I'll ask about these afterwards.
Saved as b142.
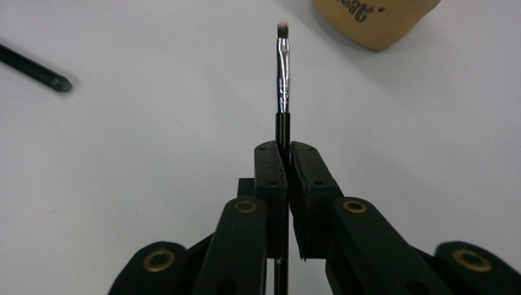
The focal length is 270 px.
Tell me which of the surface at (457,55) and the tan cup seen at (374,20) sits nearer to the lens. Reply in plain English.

Depth-wise, of the surface at (457,55) and the tan cup seen at (374,20), the nearer is the tan cup seen at (374,20).

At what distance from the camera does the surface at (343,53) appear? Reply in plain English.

The surface at (343,53) lies at roughly 192 mm from the camera.

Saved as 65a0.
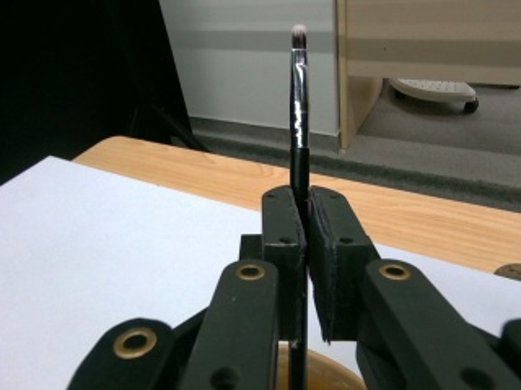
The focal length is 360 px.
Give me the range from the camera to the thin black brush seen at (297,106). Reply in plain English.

The photo places the thin black brush seen at (297,106) at a depth of 89 mm.

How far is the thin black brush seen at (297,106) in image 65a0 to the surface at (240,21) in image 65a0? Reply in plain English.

The Euclidean distance from the thin black brush seen at (297,106) in image 65a0 to the surface at (240,21) in image 65a0 measures 1387 mm.

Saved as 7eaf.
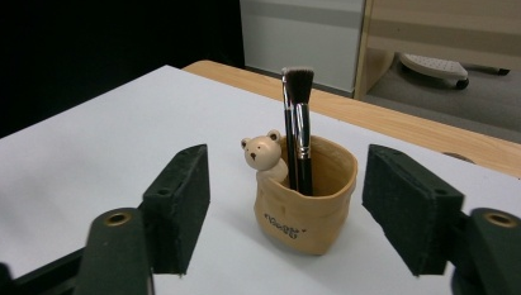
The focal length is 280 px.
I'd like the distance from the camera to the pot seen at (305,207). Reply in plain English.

The estimated depth of the pot seen at (305,207) from the camera is 193 mm.

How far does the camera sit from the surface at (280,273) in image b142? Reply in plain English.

From the lens, the surface at (280,273) in image b142 is about 89 mm away.

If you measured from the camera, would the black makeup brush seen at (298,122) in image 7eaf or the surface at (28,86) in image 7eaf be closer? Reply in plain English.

Out of the black makeup brush seen at (298,122) in image 7eaf and the surface at (28,86) in image 7eaf, closest to the camera is the black makeup brush seen at (298,122) in image 7eaf.

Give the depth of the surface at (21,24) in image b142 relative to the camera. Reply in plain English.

Measured from the camera, the surface at (21,24) in image b142 is 200 mm away.

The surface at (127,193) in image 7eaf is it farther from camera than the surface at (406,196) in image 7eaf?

Yes

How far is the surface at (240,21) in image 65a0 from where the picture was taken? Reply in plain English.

The camera depth at the surface at (240,21) in image 65a0 is 1323 mm.

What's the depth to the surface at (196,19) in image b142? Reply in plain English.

The surface at (196,19) in image b142 has a depth from the camera of 200 mm.

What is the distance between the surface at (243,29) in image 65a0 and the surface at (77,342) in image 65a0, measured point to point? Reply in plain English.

The distance from the surface at (243,29) in image 65a0 to the surface at (77,342) in image 65a0 is 1310 mm.

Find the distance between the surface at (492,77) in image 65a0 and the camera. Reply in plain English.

The surface at (492,77) in image 65a0 is at a depth of 1091 mm.

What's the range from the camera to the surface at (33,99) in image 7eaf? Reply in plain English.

The distance from the camera to the surface at (33,99) in image 7eaf comes out to 924 mm.

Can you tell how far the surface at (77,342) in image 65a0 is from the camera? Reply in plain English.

The surface at (77,342) in image 65a0 is at a depth of 252 mm.

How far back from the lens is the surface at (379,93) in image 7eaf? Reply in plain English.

Along the camera's viewing axis, the surface at (379,93) in image 7eaf is 1616 mm out.

